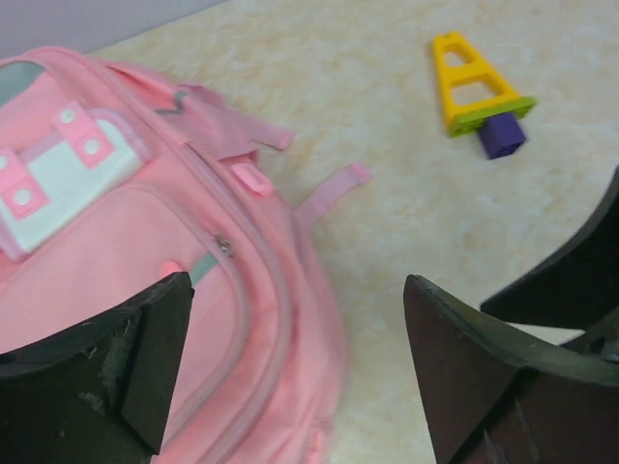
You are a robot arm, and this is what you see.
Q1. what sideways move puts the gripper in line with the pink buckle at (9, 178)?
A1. 20.3 cm left, roughly.

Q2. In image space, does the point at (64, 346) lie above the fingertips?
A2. No.

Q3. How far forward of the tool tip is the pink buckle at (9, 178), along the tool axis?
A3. 13.7 cm from the fingertips.

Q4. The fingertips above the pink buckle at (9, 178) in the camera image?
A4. No.

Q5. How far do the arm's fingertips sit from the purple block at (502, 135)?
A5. About 39.8 cm straight-line.

